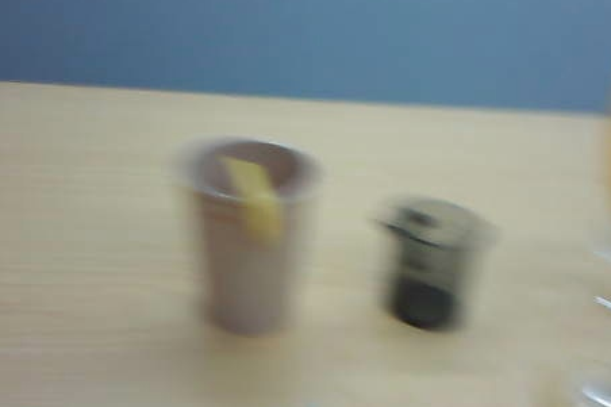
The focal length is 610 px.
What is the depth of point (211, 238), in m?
0.313
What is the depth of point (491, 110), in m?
0.752
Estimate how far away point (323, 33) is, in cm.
68.4
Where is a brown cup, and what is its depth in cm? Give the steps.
Location: (249, 272)
Opposite edges: (252, 139), (252, 333)
Size in the image = 333 - 139 = 194 px
Real size ~ 11.1 cm
Distance = focal length * real size / size in the image = 610 * 11.1 / 194 = 34.9 cm
